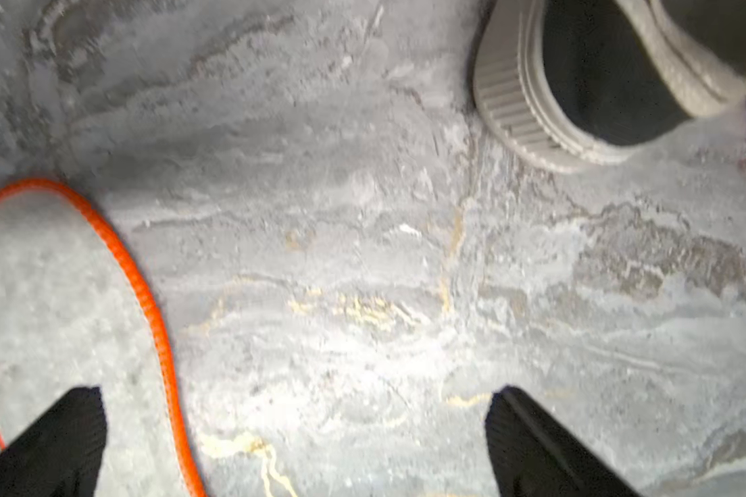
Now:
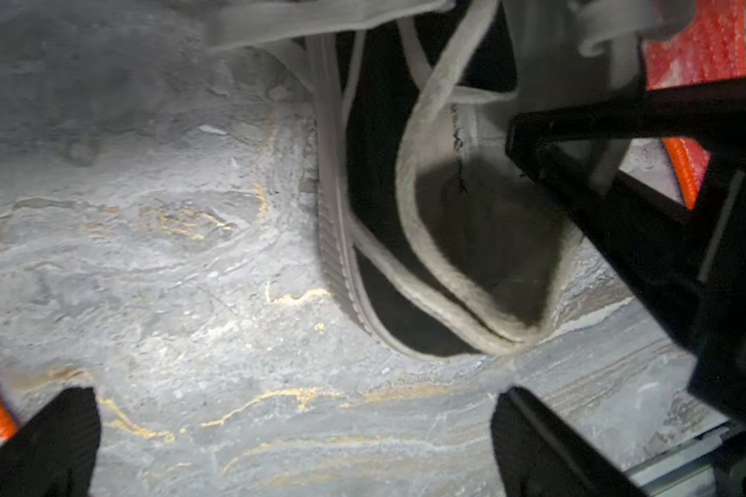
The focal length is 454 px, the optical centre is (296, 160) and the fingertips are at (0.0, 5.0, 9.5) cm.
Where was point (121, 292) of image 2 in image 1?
[312, 371]
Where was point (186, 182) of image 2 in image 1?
[382, 275]
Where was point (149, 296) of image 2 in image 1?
[336, 378]
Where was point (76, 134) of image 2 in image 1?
[297, 220]
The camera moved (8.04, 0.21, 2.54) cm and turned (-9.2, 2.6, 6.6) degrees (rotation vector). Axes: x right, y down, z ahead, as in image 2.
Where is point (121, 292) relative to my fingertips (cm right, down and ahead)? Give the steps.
Same point in image 1: (312, 371)
Lens distortion: small
Without the rotation = (312, 371) rotated by (9.2, -2.6, -6.6) degrees = (310, 286)
Disparity in x = 310 - 121 = 189 px
Pixels from centre = 310 - 296 = 14 px
Depth = (focal length · move right - pixels from centre · move ahead) / disparity = (454 · 8.04 - 14 · 2.54) / 189 = (3650.16 - 35.56) / 189 = 3614.6 / 189 = 19.1 cm
Right of the camera ≈ -7.4 cm
Down from the camera ≈ 5.2 cm
Offset = (right, down, depth) - fingertips = (-7.4, 5.2, 19.1) - (0.0, 5.0, 9.5) = (-7.4, 0.2, 9.6) cm
Between the fingers? no
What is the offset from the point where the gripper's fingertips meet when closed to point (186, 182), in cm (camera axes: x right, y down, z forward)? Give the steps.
Same point in image 1: (382, 275)
Lens distortion: small
Without the rotation = (382, 275) rotated by (9.2, -2.6, -6.6) degrees = (367, 190)
Disparity in x = 367 - 186 = 181 px
Pixels from centre = 367 - 296 = 71 px
Depth = (focal length · move right - pixels from centre · move ahead) / disparity = (454 · 8.04 - 71 · 2.54) / 181 = (3650.16 - 180.34) / 181 = 3469.82 / 181 = 19.2 cm
Right of the camera = (x - centre x) · depth / focal length = (186 - 296) · 19.2 / 454 = -4.7 cm
Down from the camera = (y - centre y) · depth / focal length = (182 - 160) · 19.2 / 454 = 0.9 cm
Offset = (right, down, depth) - fingertips = (-4.7, 0.9, 19.2) - (0.0, 5.0, 9.5) = (-4.7, -4.1, 9.7) cm
Between the fingers? no
